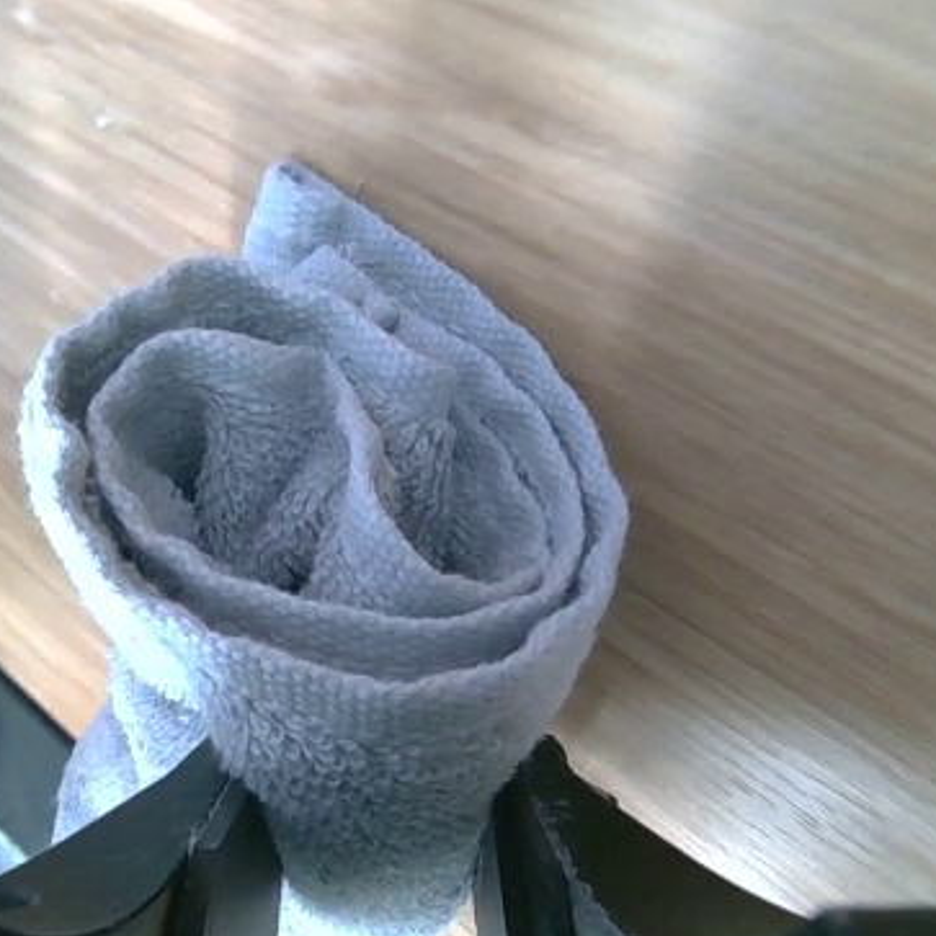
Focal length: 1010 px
Prompt: What left-right shift would put the TCP in line with the grey towel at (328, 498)? Reply in plain English.
Response: Close to 0.4 cm to the left.

